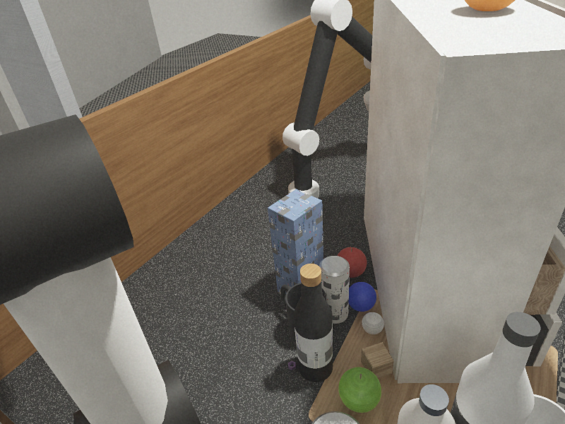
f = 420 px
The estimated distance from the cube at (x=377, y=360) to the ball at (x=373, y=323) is 78 mm.
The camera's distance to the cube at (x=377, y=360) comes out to 685 mm.
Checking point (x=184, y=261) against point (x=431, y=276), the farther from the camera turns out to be point (x=184, y=261).
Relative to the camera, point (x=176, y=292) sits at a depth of 896 mm.
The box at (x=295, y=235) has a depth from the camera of 726 mm.
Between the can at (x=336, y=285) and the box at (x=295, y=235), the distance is 114 mm.
